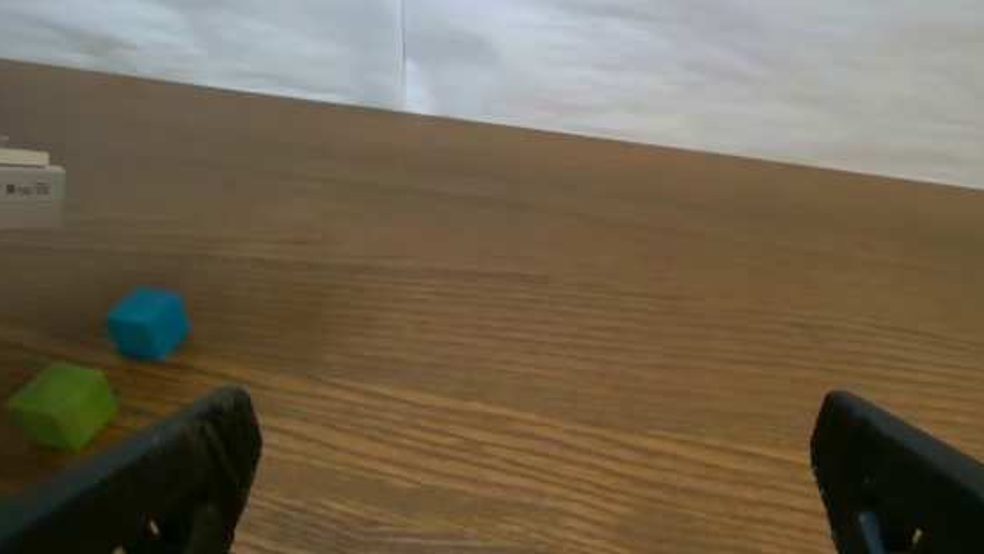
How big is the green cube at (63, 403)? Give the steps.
Actual size: about 3.6 cm
Endpoints: (40, 375), (92, 436)
Size in pixels = sqrt((92 - 40)^2 + (436 - 375)^2) = 80 px
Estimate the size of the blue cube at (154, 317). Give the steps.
Actual size: about 4.2 cm
Endpoints: (120, 351), (177, 295)
Size in pixels = sqrt((177 - 120)^2 + (351 - 295)^2) = 80 px
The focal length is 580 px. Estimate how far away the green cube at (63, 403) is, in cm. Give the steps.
Distance = focal length * actual size / size in pixels = 580 * 3.6 / 80 = 26.1 cm
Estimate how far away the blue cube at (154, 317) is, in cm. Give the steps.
Distance = focal length * actual size / size in pixels = 580 * 4.2 / 80 = 30.4 cm
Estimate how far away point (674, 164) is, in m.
0.590
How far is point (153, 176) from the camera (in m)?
0.487
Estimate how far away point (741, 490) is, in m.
0.281
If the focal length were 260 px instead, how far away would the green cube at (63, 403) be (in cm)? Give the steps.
Distance = focal length * actual size / size in pixels = 260 * 3.6 / 80 = 11.7 cm
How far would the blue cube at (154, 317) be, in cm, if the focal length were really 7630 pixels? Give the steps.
Distance = focal length * actual size / size in pixels = 7630 * 4.2 / 80 = 400.6 cm
